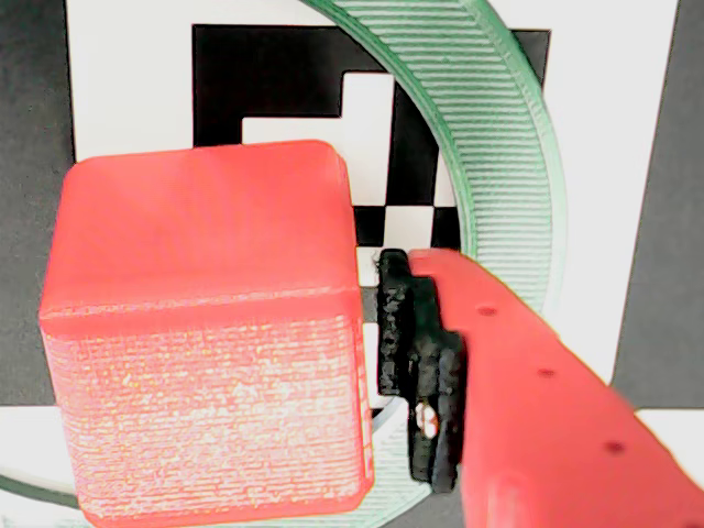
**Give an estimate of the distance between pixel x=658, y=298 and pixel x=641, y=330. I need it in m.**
0.003

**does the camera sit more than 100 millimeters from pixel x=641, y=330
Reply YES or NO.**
NO.

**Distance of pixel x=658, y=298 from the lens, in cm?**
5.2

